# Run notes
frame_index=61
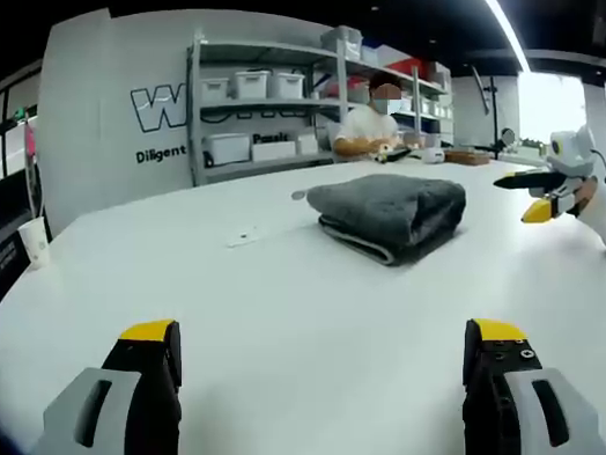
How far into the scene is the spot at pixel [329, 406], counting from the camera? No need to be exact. 0.1 meters
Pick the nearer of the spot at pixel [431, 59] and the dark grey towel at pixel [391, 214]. the dark grey towel at pixel [391, 214]
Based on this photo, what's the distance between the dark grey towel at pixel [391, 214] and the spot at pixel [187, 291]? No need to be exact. 0.2 meters
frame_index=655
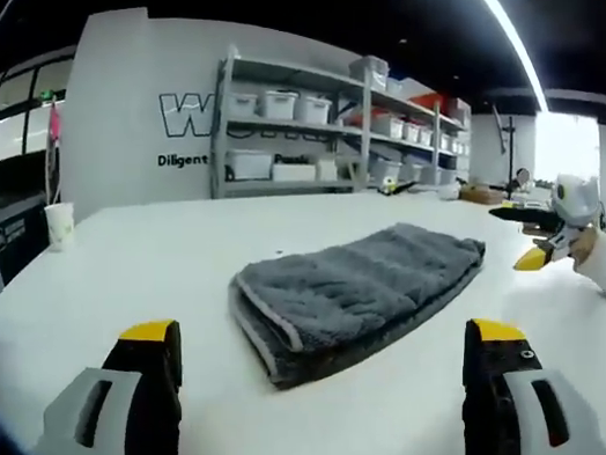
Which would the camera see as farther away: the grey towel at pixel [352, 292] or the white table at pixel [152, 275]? the white table
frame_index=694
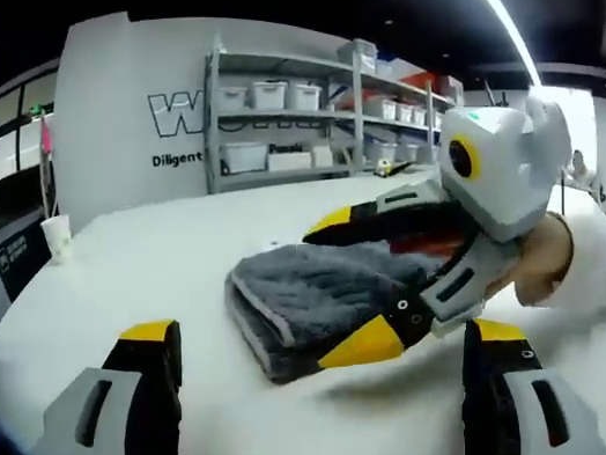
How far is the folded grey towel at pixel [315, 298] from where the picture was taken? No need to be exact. 0.2 meters
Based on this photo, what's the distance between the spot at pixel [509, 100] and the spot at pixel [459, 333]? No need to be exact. 7.1 meters
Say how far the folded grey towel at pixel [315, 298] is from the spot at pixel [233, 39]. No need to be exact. 3.0 meters
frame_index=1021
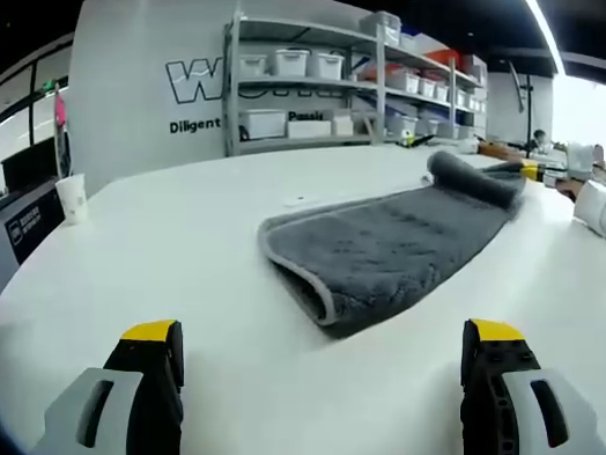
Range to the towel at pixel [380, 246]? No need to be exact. 0.2 meters
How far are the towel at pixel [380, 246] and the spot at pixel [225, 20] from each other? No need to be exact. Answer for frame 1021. 2.8 meters
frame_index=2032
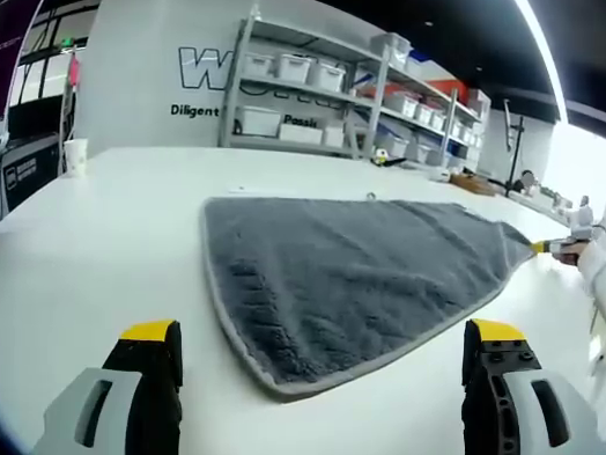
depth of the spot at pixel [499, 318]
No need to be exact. 0.2 meters
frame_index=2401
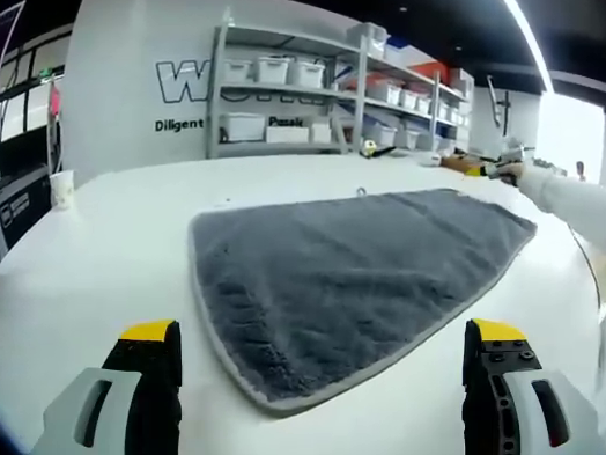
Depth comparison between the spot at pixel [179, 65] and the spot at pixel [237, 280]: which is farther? the spot at pixel [179, 65]
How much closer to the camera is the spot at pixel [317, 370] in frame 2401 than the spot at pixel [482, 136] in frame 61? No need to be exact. 4.3 meters
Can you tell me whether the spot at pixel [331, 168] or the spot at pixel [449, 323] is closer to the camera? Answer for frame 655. the spot at pixel [449, 323]
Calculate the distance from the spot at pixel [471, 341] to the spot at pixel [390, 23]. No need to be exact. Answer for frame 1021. 3.1 meters
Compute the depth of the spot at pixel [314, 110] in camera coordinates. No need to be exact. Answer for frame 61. 2.8 meters
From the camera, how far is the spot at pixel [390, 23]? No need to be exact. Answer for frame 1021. 1.9 meters
